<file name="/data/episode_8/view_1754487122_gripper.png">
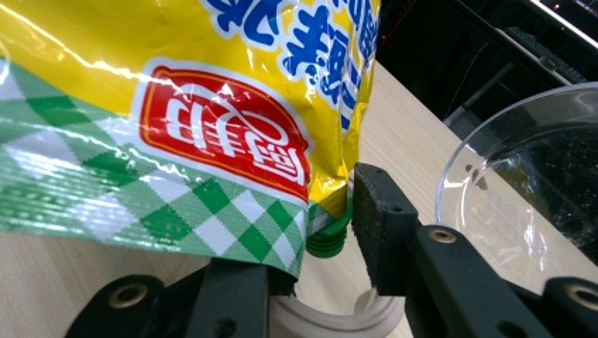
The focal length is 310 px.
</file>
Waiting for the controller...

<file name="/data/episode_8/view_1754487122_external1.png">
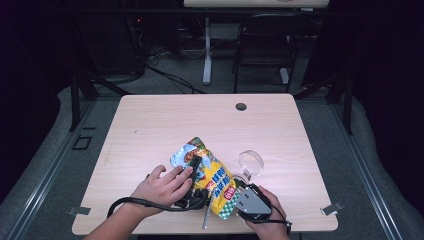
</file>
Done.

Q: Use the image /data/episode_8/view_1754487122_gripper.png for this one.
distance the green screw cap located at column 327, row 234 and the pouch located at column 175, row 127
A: ~6.3 centimeters
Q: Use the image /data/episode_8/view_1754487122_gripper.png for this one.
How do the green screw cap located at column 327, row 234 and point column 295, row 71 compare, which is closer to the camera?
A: point column 295, row 71
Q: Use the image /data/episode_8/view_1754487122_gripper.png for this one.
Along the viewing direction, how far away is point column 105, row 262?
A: ~15.7 centimeters
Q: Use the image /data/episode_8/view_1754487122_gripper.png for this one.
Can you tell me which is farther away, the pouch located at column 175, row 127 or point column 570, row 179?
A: point column 570, row 179
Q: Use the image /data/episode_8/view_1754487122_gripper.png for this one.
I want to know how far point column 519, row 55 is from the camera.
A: ~112.4 centimeters
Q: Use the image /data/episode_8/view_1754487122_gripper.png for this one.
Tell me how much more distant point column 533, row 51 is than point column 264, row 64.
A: ~110.5 centimeters
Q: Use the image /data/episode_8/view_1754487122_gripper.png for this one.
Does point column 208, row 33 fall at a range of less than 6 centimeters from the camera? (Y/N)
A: N
